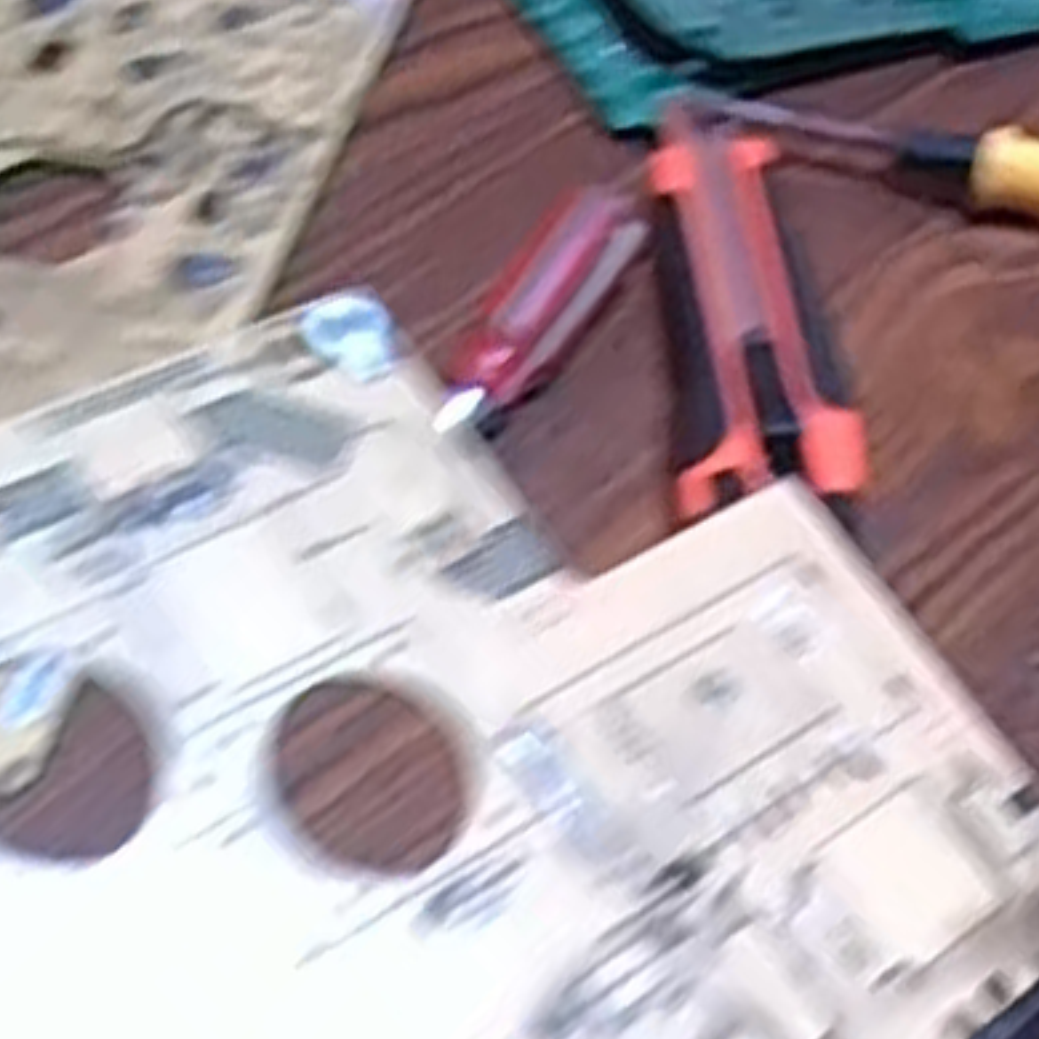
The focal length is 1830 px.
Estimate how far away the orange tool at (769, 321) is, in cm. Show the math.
Edge pixels: (677, 110), (706, 519)
Physical size parallel to the image plane ≈ 9.9 cm
Apparent size = √((706 - 677)² + (519 - 110)²) = 410 px
Depth = focal length × physical size / apparent size = 1830 × 9.9 / 410 = 44.2 cm
